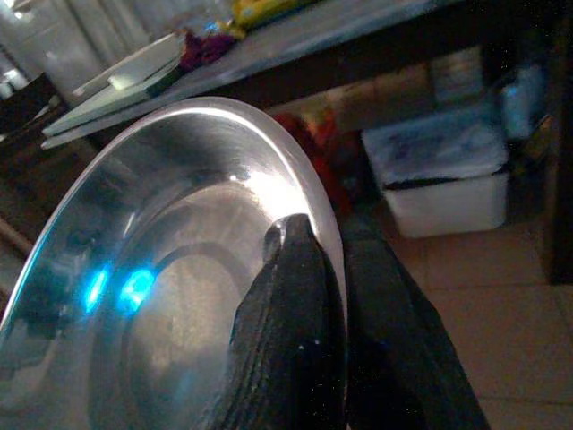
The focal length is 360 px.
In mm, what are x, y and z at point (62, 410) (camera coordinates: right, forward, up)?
(-96, 155, -85)

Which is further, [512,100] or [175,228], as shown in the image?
[512,100]

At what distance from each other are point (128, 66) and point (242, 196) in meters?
0.789

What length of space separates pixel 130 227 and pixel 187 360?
7.9 cm

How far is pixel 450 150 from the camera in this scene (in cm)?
93.0

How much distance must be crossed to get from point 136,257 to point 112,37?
1.387 metres

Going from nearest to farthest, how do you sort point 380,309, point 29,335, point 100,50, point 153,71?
point 380,309 < point 29,335 < point 153,71 < point 100,50

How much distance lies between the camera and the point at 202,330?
0.441 ft

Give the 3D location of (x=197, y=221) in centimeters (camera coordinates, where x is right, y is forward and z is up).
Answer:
(-4.0, 16.1, -0.5)

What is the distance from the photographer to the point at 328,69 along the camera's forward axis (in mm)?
603

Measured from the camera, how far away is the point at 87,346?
6.76 inches

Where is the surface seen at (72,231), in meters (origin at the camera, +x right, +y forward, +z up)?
(-0.107, 0.180, -0.010)

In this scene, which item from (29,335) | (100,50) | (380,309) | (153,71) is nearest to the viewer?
(380,309)

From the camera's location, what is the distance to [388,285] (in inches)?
2.59

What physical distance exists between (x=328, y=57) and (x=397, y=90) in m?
0.520

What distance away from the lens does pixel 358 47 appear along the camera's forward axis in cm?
56.2

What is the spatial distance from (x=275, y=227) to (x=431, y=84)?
106.6 centimetres

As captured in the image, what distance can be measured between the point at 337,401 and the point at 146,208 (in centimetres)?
14.4

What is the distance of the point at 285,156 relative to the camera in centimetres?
9.6

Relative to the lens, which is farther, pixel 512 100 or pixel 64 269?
pixel 512 100

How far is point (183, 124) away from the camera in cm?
13.8

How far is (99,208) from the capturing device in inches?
7.08
